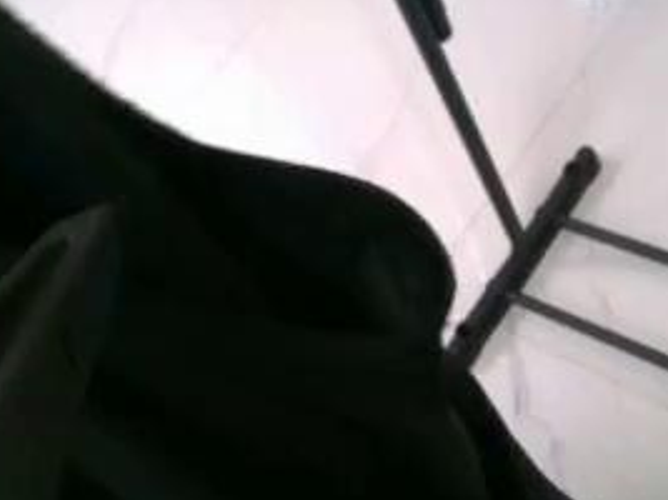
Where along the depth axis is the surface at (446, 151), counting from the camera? About 139.4 cm from the camera.
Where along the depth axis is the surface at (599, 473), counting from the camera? About 101.4 cm from the camera.
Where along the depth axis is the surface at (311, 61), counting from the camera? About 166.4 cm from the camera.
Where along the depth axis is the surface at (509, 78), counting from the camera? About 141.5 cm from the camera.
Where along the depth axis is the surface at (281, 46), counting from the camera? About 172.7 cm from the camera.
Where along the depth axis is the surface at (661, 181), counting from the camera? About 119.2 cm from the camera.
